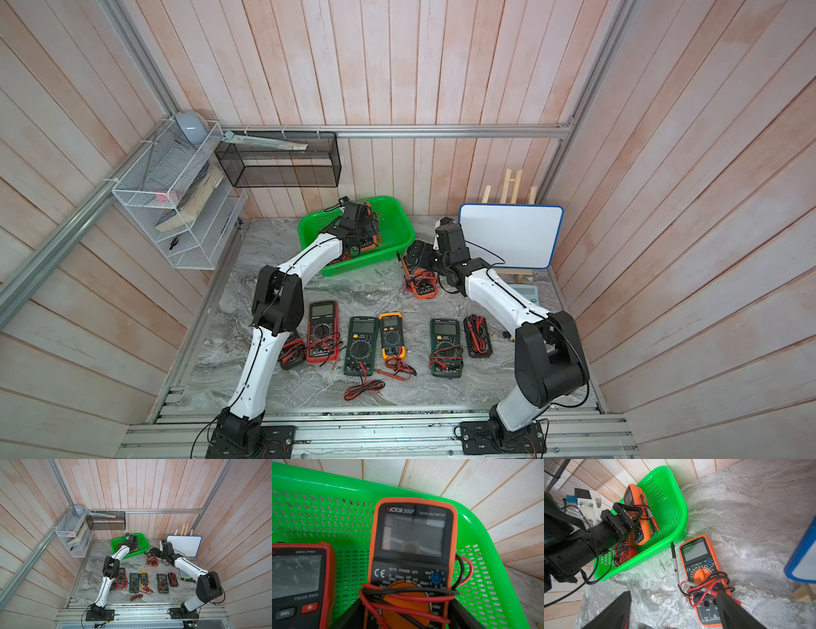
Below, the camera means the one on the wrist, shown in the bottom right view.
Relative to the gripper, the red multimeter at (626, 553) is on the left.
Seen from the wrist camera, the orange multimeter at (638, 497) is offset from the fingertips by 0.113 m left.
To line the gripper up with the orange multimeter at (638, 497) in its own frame, it must move 0.074 m up.
